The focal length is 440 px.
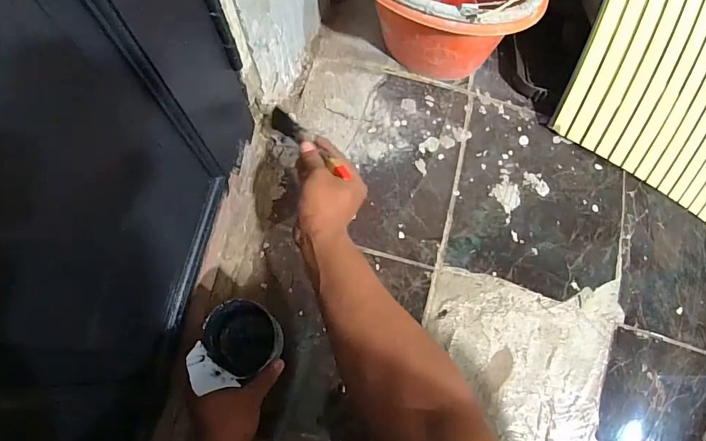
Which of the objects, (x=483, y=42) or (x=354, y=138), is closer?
(x=483, y=42)

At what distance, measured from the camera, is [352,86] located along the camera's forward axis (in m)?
0.698

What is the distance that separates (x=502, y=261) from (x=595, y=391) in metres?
0.257

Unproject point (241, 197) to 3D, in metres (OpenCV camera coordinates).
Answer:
(-0.164, -0.034, 0.636)

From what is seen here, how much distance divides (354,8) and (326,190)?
427 mm

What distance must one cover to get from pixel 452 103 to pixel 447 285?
29.4cm

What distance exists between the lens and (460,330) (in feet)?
1.953

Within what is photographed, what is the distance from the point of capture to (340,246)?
1.530 feet

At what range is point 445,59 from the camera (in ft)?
2.092

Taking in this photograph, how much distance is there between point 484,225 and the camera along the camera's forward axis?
0.639 m

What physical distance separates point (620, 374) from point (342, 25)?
0.751 metres

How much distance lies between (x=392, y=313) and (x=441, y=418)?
0.373ft

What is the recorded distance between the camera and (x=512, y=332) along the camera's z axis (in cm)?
59.5

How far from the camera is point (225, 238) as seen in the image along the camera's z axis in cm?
61.0

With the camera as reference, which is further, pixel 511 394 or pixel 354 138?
pixel 354 138

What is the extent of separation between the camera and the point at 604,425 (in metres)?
0.554

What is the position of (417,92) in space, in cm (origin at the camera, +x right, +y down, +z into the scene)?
(11.0, -20.9, 69.9)

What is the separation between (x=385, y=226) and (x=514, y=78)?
1.170 feet

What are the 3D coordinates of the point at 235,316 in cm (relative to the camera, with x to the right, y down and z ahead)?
(-15.2, 12.4, 54.8)

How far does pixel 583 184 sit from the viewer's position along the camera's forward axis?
659 millimetres
